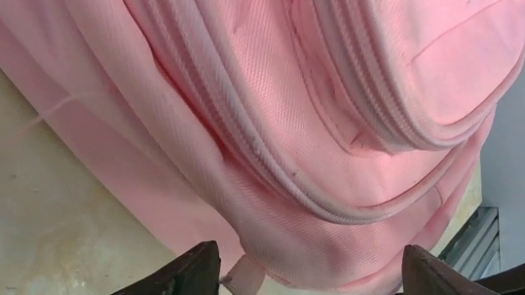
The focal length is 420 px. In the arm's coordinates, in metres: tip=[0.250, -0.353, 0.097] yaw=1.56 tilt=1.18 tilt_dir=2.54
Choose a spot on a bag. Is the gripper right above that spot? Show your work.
Bag: at (268, 96)
Spot straight below the gripper: (308, 256)
Offset right in the image ≈ -0.030 m
Offset up in the image ≈ 0.049 m
Image right, in the arm's axes = (cos(yaw), sin(yaw)) = (cos(1.56), sin(1.56)) = (0.011, 1.000)
Image up, in the arm's axes = (-sin(yaw), cos(yaw)) = (-1.000, 0.011)
Move = offset right × image right + offset up × image up = -0.030 × (0.011, 1.000) + 0.049 × (-1.000, 0.011) = (-0.049, -0.029) m
Goal = tip + move = (0.250, -0.353) + (-0.049, -0.029) = (0.201, -0.382) m
Distance to move = √((-0.049)² + (-0.029)²) = 0.057 m
Lined up (within 0.02 m)? 0.057 ≥ 0.02, so no
